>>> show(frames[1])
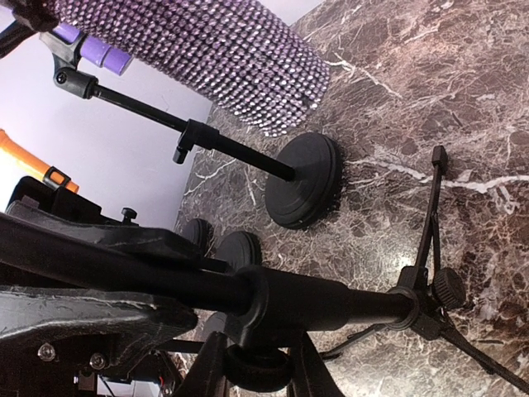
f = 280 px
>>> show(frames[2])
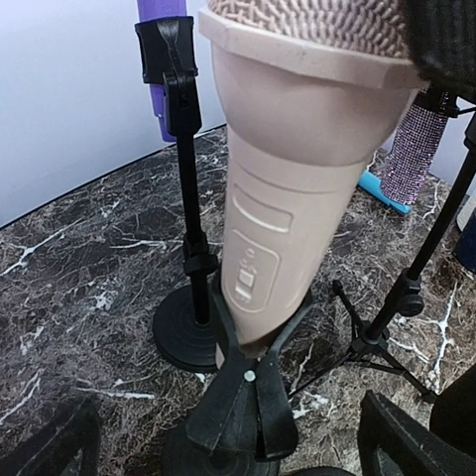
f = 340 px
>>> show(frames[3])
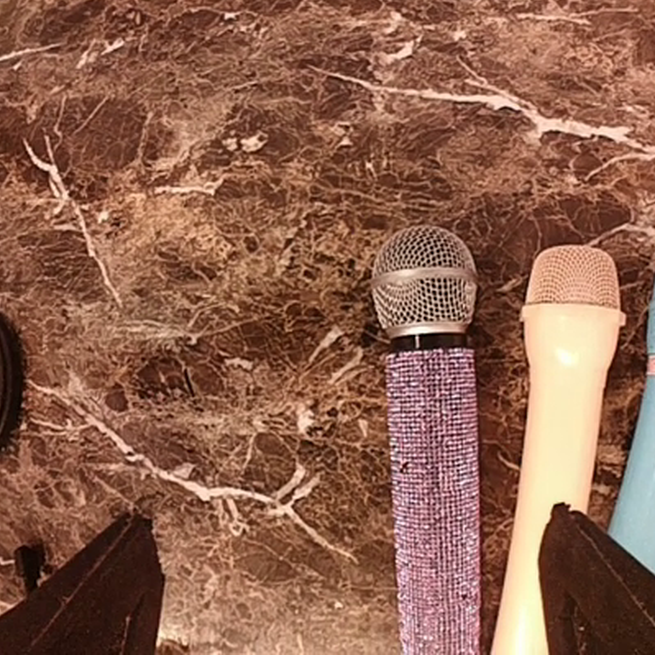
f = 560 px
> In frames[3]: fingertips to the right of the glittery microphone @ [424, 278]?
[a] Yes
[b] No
b
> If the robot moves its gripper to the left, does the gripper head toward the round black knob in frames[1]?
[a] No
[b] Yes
a
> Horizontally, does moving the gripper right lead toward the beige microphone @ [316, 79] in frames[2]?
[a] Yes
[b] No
a
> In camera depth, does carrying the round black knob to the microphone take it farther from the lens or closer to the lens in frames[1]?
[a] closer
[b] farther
a
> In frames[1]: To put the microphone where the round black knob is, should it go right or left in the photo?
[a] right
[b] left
a
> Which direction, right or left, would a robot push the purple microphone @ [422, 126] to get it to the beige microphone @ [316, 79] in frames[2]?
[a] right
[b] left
b
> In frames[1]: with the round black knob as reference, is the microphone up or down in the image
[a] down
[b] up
b
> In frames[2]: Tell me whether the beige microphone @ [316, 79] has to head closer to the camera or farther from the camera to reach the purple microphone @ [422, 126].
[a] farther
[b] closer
a
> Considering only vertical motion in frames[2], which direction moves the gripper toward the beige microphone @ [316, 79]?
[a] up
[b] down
a
